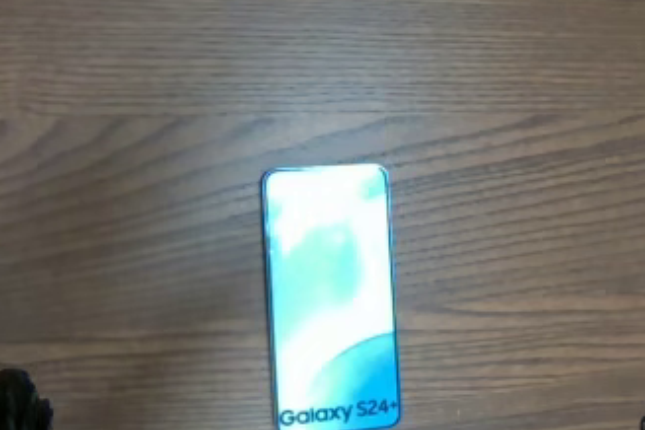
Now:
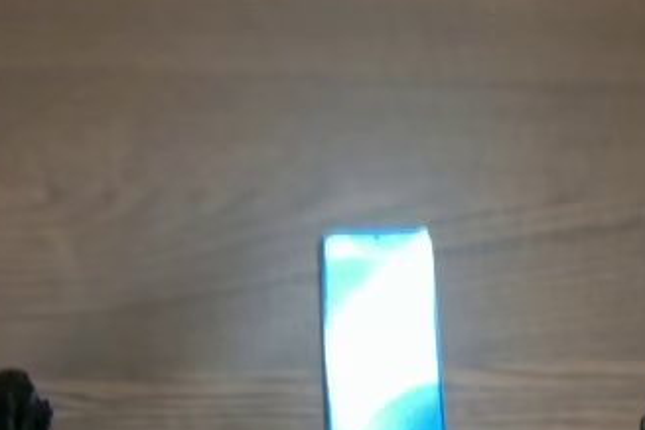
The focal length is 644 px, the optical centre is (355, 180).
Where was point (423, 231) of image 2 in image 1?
[377, 170]
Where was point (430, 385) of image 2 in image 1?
[385, 335]
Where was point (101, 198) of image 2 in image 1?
out of view
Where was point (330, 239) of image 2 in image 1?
[273, 177]
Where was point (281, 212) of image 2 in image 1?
[212, 142]
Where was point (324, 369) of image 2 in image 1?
[266, 320]
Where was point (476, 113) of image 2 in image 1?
[442, 18]
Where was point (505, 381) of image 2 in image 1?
[464, 322]
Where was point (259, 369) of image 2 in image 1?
[193, 322]
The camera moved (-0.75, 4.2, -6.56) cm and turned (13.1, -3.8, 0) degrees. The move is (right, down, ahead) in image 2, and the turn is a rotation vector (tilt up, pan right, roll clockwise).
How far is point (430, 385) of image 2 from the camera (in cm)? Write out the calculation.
In image 1: (385, 335)
Lens distortion: small
Without the rotation = (385, 335) rotated by (-13.1, 3.8, 0) degrees = (433, 504)
Shift in y = 504 − 385 = 119 px
Pixels from centre = 504 − 180 = 324 px
Depth = (focal length × move down − pixels from centre × move ahead) / shift = (644 × 4.2 − 324 × (-6.56)) / 119 = (2704.8 − (-2125.44)) / 119 = 4830.24 / 119 = 40.6 cm
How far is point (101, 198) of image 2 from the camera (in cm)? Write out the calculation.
In image 1: out of view, so can't triangulate
Estimated depth ≈ 42.3 cm
